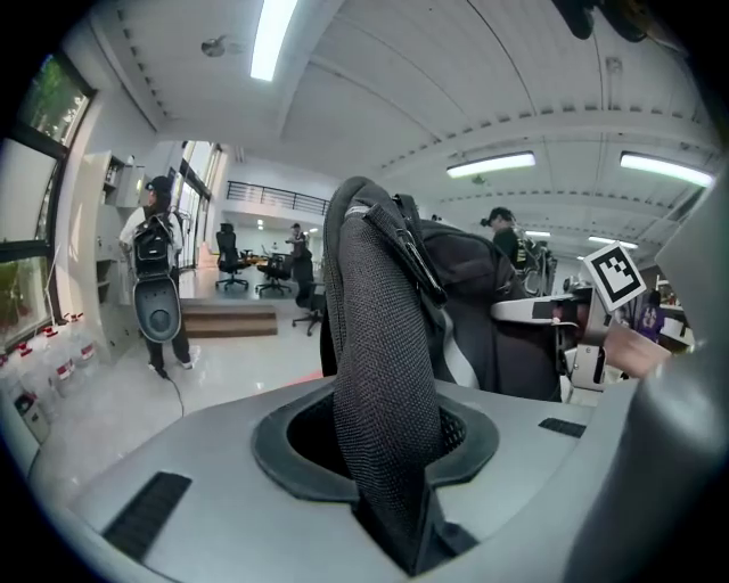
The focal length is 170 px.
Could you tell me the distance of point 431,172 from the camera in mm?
2730

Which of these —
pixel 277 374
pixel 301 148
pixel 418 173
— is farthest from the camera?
pixel 418 173

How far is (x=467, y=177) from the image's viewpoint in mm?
2582

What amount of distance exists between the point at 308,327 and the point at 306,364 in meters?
0.861

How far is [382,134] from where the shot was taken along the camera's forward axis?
1943mm

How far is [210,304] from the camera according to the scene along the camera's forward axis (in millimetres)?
1986

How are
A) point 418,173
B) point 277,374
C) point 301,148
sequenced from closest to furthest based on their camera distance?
1. point 277,374
2. point 301,148
3. point 418,173

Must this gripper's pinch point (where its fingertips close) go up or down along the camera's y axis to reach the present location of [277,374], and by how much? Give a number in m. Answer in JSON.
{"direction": "down", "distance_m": 0.740}

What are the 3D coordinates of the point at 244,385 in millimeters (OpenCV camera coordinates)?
(-1050, 812, 1178)

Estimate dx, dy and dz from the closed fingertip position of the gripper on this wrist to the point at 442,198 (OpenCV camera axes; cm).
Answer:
(181.3, -229.6, 365.1)

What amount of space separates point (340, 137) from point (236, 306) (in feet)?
9.611

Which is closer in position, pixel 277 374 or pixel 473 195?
pixel 277 374

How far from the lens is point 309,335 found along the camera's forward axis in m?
2.227

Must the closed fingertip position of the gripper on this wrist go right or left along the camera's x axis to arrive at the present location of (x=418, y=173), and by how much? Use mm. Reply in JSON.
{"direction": "right", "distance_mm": 953}

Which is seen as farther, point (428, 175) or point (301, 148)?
point (428, 175)

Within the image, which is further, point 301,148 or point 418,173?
point 418,173

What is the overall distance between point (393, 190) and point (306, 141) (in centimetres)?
192.8

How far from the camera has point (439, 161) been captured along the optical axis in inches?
91.56

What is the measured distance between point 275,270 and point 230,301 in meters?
0.919

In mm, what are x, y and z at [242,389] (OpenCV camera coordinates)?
(-1039, 827, 1126)

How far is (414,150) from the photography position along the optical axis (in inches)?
86.85

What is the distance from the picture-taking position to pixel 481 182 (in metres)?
2.034

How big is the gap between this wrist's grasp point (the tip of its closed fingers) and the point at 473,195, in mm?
4410

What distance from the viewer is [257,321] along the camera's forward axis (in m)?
2.091

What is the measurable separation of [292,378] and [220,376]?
26.21 inches

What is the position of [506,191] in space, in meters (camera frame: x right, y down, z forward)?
(2.732, -1.948, 2.606)

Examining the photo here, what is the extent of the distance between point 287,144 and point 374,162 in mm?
1511
